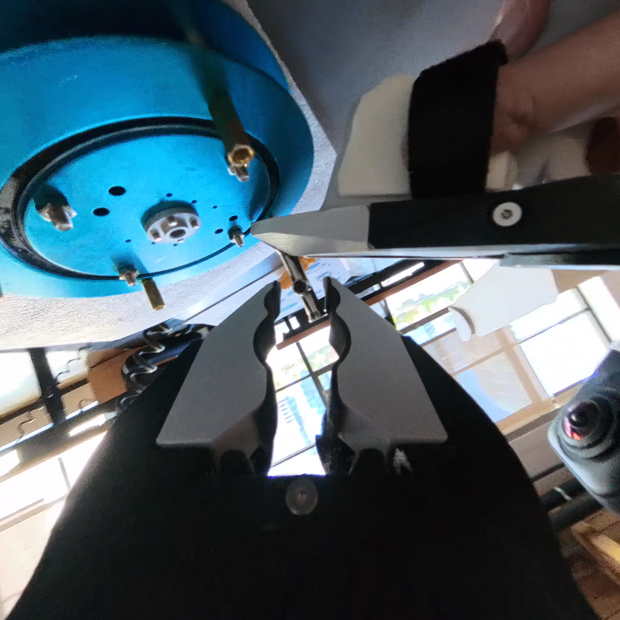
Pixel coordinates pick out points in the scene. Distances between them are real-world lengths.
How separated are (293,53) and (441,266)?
143.4cm

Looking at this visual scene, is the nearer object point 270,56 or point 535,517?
point 535,517

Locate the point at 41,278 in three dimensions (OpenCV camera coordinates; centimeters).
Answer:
(-9.6, -1.1, 9.5)

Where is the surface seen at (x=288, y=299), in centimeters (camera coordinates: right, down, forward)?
(-3.8, -1.8, 48.1)

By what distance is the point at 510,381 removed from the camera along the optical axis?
3.44 metres

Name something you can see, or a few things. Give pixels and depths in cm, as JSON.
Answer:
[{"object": "small steel pin", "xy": [299, 282], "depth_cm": 13.0}]

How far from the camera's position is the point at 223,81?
0.06 metres

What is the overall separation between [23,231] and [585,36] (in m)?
0.15

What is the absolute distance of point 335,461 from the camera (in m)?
0.11

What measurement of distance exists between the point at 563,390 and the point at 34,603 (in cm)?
462.7

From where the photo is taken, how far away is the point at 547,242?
64 mm

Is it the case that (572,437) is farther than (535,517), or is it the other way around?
(572,437)

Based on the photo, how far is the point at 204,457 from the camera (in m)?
0.06

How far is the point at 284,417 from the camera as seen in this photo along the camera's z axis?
3.50 meters

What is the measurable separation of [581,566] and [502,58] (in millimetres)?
4165

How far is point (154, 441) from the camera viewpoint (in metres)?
0.06

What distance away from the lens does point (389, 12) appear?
0.10 m

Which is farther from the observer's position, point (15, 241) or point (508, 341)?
point (508, 341)
